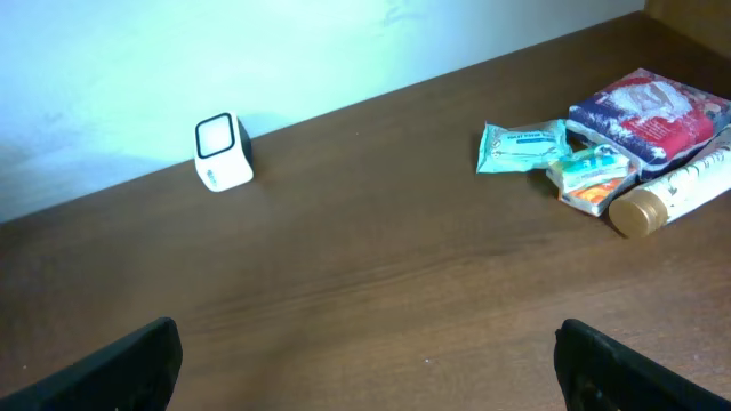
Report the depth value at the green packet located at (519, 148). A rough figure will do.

50 centimetres

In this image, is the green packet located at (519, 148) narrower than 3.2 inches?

yes

